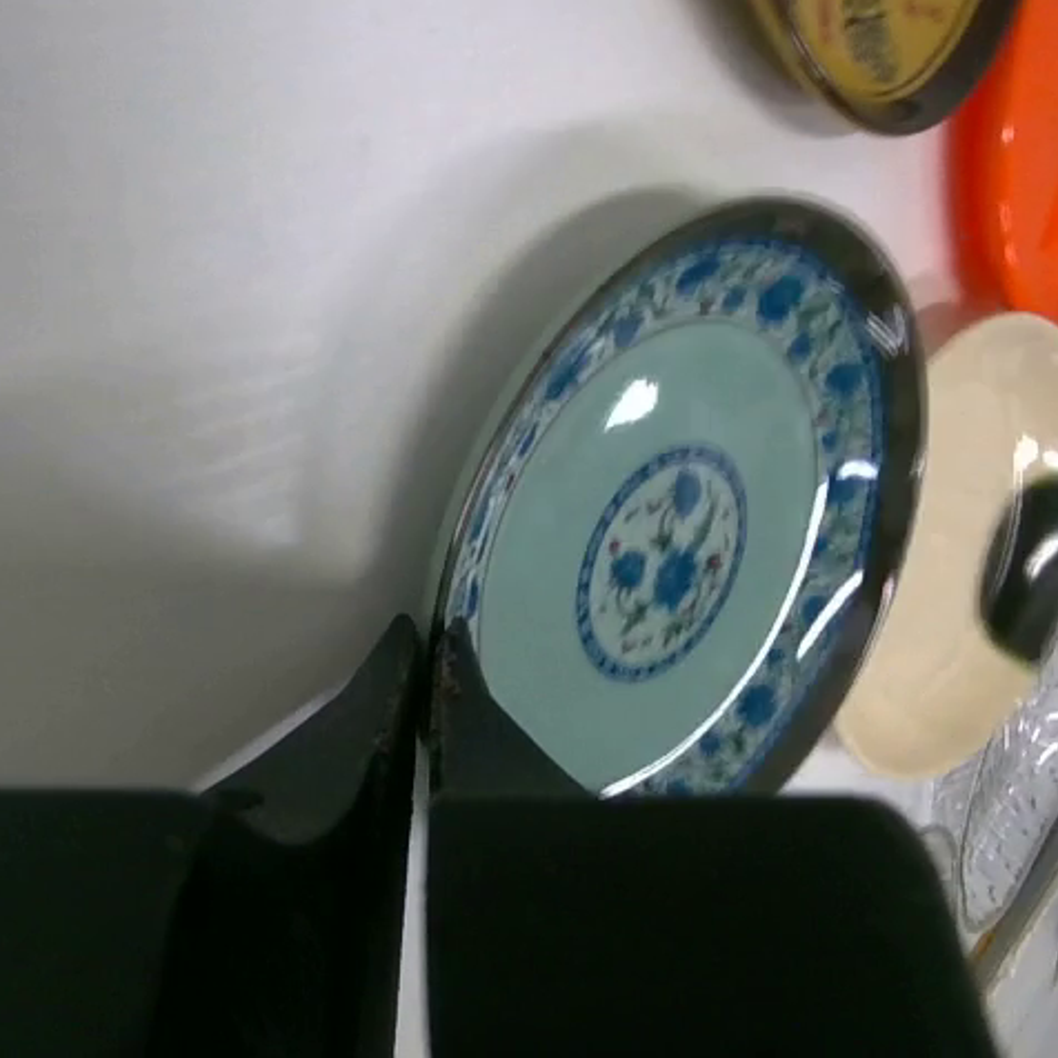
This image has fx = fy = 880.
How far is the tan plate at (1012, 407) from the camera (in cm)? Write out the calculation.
True size ~ 15.5 cm
Edge pixels: (919, 776), (1038, 318)
Apparent size = sqrt((1038 - 919)**2 + (776 - 318)**2) = 473 px
Depth = focal length * true size / apparent size = 880 * 15.5 / 473 = 28.8 cm
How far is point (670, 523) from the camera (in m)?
0.191
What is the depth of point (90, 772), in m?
0.122
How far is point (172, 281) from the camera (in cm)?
11.6
